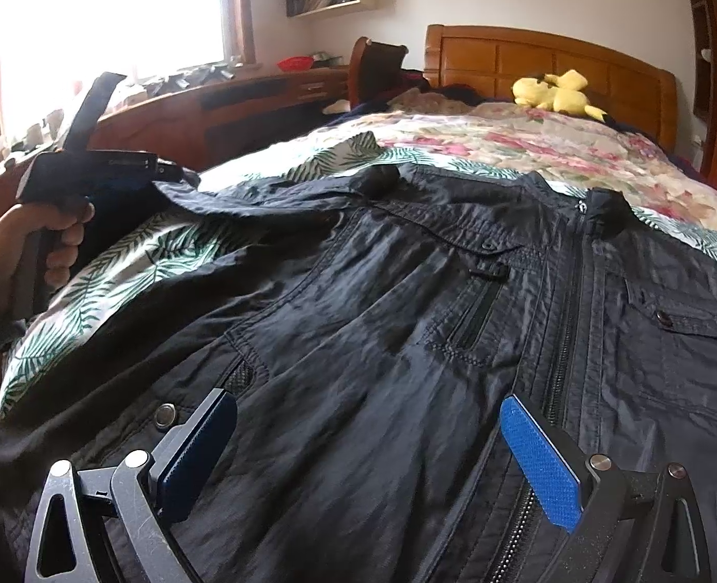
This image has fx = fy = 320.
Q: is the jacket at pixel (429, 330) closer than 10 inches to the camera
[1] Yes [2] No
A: 1
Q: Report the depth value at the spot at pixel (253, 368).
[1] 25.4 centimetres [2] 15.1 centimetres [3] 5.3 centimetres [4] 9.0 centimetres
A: 2
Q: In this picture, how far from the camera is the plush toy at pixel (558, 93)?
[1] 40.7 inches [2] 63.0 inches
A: 1
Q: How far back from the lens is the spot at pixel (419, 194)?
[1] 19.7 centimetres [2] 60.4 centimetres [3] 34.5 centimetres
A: 3
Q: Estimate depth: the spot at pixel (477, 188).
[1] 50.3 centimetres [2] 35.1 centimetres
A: 2
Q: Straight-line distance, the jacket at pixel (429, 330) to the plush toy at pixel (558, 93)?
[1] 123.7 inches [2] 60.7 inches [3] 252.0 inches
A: 2
